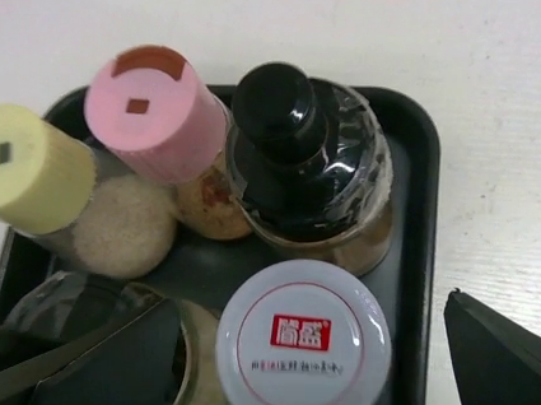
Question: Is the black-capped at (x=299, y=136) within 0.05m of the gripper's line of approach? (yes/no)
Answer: Yes

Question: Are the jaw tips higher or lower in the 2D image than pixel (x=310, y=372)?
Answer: Higher

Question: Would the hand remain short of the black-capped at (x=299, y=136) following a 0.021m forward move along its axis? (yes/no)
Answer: Yes

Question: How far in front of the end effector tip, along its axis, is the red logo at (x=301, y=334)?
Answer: Around 5mm

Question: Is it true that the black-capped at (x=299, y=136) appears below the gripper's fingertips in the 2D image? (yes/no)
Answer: No

